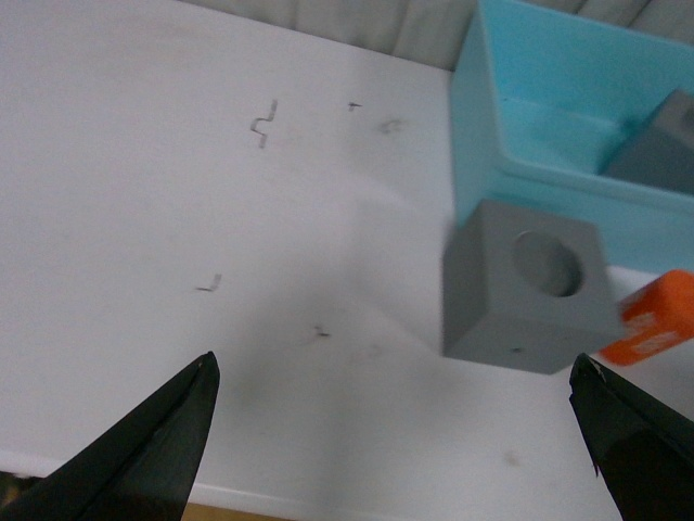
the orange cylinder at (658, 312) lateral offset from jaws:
right: 201mm
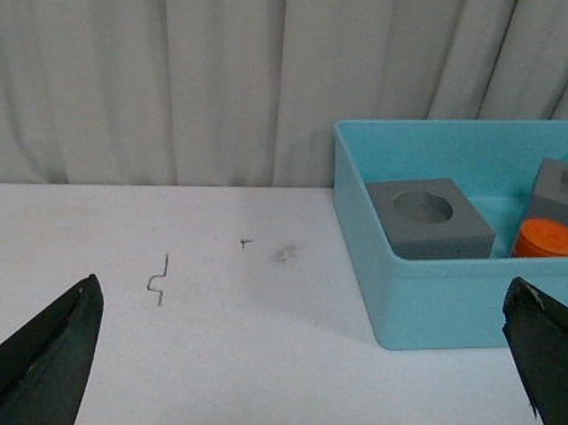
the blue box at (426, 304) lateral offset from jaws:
right: 123mm
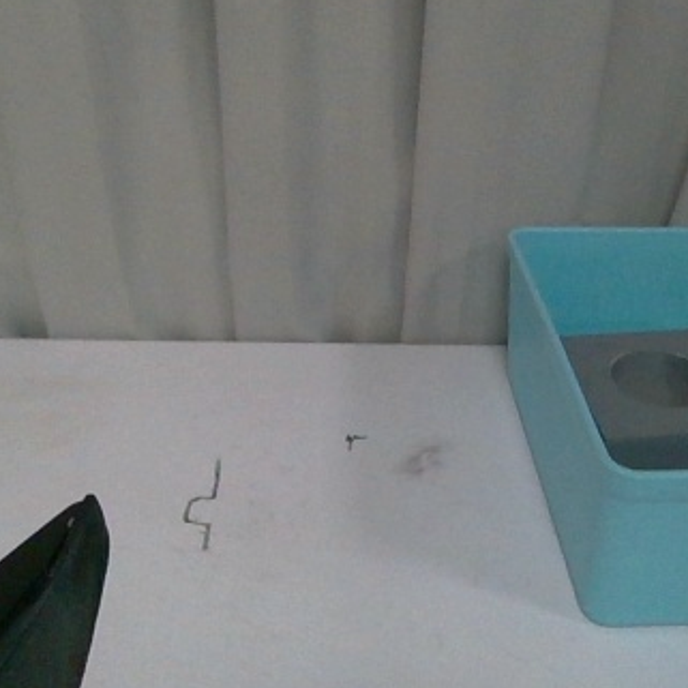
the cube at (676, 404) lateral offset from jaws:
right: 152mm
